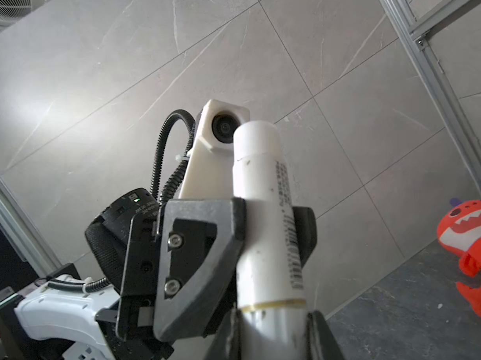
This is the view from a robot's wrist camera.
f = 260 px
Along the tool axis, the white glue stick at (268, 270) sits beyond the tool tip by 0.6 centimeters.
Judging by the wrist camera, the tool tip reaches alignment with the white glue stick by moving up.
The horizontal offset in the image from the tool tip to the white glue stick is 0.2 centimeters to the left.
